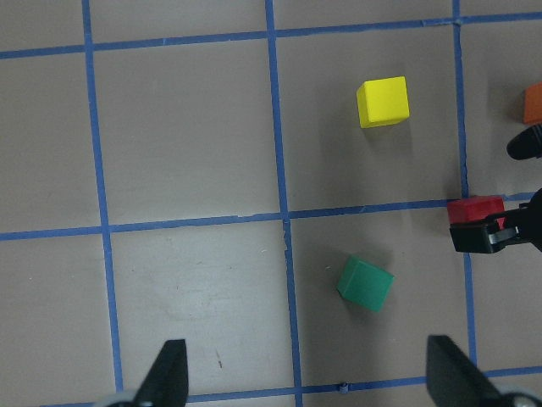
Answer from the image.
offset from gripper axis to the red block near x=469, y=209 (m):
right by 0.221 / up by 0.016
